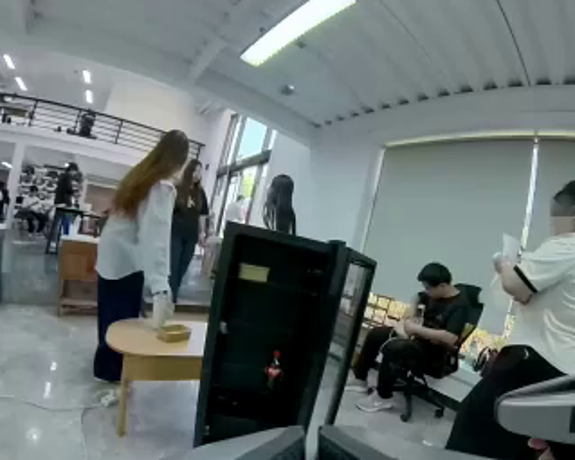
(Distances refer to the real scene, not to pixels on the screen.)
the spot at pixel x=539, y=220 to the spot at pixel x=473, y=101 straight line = 127.6 centimeters
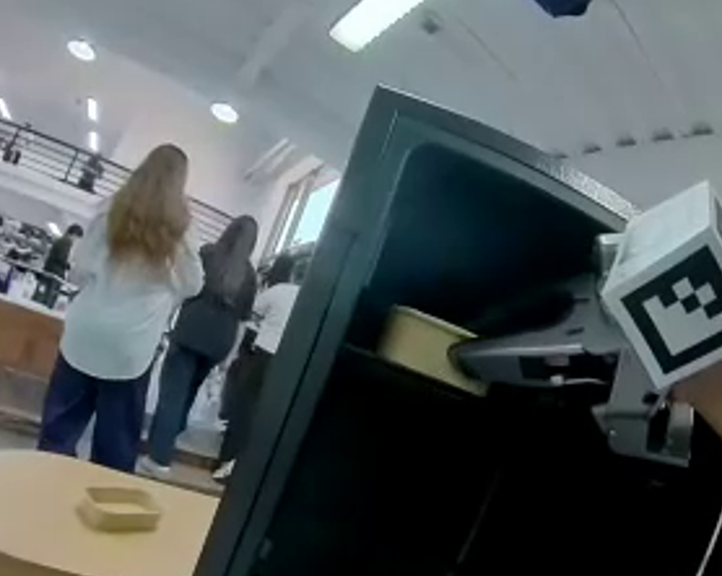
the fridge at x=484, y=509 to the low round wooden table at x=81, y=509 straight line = 72.8 centimeters
